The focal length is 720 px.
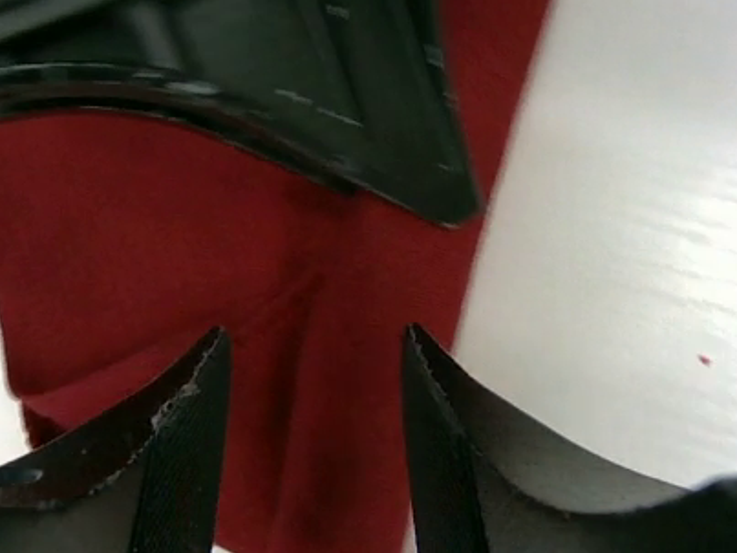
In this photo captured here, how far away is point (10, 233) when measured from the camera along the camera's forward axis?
10.90 inches

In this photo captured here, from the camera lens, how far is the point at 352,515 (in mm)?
185

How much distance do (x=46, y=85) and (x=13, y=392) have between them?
171 millimetres

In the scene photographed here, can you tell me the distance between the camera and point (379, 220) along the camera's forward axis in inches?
7.35

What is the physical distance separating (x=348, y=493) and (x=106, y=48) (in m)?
0.121

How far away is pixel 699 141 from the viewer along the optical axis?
0.193 m

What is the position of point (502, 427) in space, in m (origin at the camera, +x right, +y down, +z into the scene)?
(0.018, 0.020, 0.099)

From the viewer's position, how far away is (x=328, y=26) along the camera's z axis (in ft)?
0.531

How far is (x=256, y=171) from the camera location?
0.237 m

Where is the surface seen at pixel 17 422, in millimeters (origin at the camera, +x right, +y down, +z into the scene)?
(-135, 56, 268)

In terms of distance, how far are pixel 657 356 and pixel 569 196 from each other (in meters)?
0.048

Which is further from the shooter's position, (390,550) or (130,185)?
(130,185)

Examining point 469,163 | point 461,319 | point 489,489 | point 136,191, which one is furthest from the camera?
point 136,191

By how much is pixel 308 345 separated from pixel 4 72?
104mm

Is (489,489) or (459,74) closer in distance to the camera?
(489,489)

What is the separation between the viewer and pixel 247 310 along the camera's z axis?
232 millimetres

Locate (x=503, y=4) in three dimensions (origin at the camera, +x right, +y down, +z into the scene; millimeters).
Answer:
(37, -75, 199)

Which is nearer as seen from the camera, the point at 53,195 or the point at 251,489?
the point at 251,489

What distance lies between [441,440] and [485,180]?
0.377ft

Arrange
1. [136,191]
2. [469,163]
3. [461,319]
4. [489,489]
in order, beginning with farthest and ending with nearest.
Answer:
[136,191], [461,319], [469,163], [489,489]

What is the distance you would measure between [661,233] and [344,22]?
0.327ft

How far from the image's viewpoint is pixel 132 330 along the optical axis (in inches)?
9.81

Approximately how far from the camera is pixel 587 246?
0.656 ft
